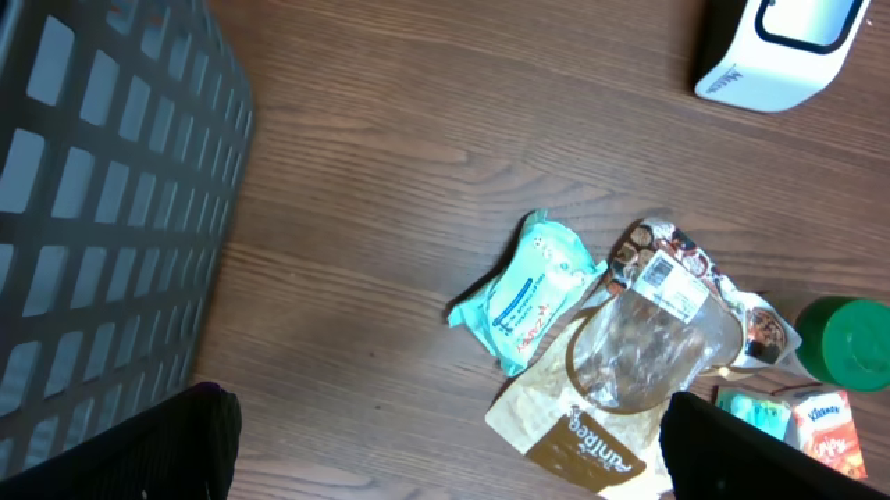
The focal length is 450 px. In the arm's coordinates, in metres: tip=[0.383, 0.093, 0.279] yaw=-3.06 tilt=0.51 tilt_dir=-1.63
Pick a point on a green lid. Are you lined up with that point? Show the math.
Green lid: at (842, 324)
Going straight down, the gripper lands at: (418, 307)
Offset right in the image ~ 0.296 m
Offset up in the image ~ -0.005 m
Image right, in the arm's axes = (cos(yaw), sin(yaw)) = (cos(-3.06), sin(-3.06)) = (-0.997, -0.082)
Image up, in the arm's axes = (-sin(yaw), cos(yaw)) = (0.082, -0.997)
Move = offset right * image right + offset up * image up = 0.296 * (-0.997, -0.082) + (-0.005) * (0.082, -0.997) = (-0.296, -0.019) m
New position = tip + move = (0.383, 0.093) + (-0.296, -0.019) = (0.087, 0.074) m
Distance to move = sqrt((-0.296)**2 + (-0.019)**2) = 0.297 m
Lined up (within 0.02 m)? 0.297 >= 0.02, so no
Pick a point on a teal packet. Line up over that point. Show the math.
Teal packet: at (508, 313)
Going straight down, the gripper lands at: (418, 307)
Offset right in the image ~ 0.069 m
Offset up in the image ~ -0.002 m
Image right, in the arm's axes = (cos(yaw), sin(yaw)) = (cos(-3.06), sin(-3.06)) = (-0.997, -0.082)
Image up, in the arm's axes = (-sin(yaw), cos(yaw)) = (0.082, -0.997)
Move = offset right * image right + offset up * image up = 0.069 * (-0.997, -0.082) + (-0.002) * (0.082, -0.997) = (-0.069, -0.004) m
New position = tip + move = (0.383, 0.093) + (-0.069, -0.004) = (0.314, 0.089) m
Distance to move = sqrt((-0.069)**2 + (-0.004)**2) = 0.069 m
Lined up before the move (within 0.02 m)? 0.069 >= 0.02, so no
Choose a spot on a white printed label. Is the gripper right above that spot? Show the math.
White printed label: at (665, 284)
Going straight down, the gripper lands at: (418, 307)
Offset right in the image ~ 0.192 m
Offset up in the image ~ 0.021 m
Image right, in the arm's axes = (cos(yaw), sin(yaw)) = (cos(-3.06), sin(-3.06)) = (-0.997, -0.082)
Image up, in the arm's axes = (-sin(yaw), cos(yaw)) = (0.082, -0.997)
Move = offset right * image right + offset up * image up = 0.192 * (-0.997, -0.082) + 0.021 * (0.082, -0.997) = (-0.190, -0.037) m
New position = tip + move = (0.383, 0.093) + (-0.190, -0.037) = (0.193, 0.056) m
Distance to move = sqrt((-0.190)**2 + (-0.037)**2) = 0.194 m
Lined up (within 0.02 m)? 0.194 >= 0.02, so no
